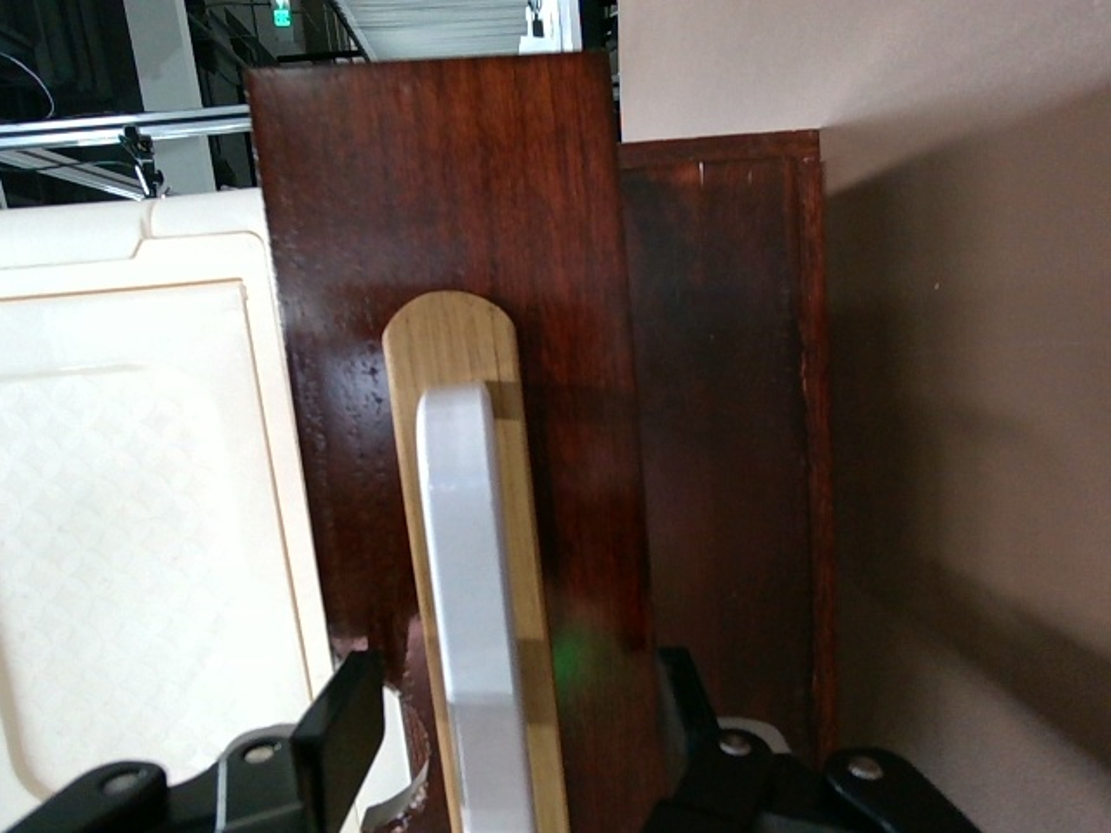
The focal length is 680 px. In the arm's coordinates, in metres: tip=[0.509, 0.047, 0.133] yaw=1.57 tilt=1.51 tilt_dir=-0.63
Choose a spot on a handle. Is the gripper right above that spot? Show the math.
Handle: pixel (464, 556)
Going straight down, the gripper lands at: (510, 641)
Error right in the picture ≈ -0.009 m
Error up in the picture ≈ 0.045 m
Picture right, in the arm's axes = (cos(yaw), sin(yaw)) = (cos(1.57), sin(1.57)) = (0.001, 1.000)
Picture up, in the arm's axes = (-sin(yaw), cos(yaw)) = (-1.000, 0.001)
Move = error right · picture right + error up · picture up = -0.009 · (0.001, 1.000) + 0.045 · (-1.000, 0.001) = (-0.045, -0.009) m
Target = tip + move = (0.509, 0.047) + (-0.045, -0.009) = (0.464, 0.038) m
Length of the move = √((-0.045)² + (-0.009)²) = 0.046 m
Lined up (within 0.02 m)? 0.046 ≥ 0.02, so no
